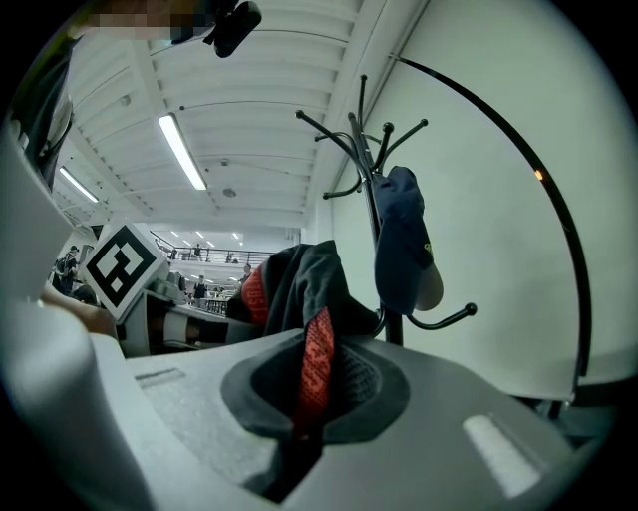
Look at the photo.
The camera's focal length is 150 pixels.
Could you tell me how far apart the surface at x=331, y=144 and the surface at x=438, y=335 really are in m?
1.828 m
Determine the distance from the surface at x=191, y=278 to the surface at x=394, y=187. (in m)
5.371 m
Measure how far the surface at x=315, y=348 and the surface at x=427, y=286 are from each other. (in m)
0.261 m
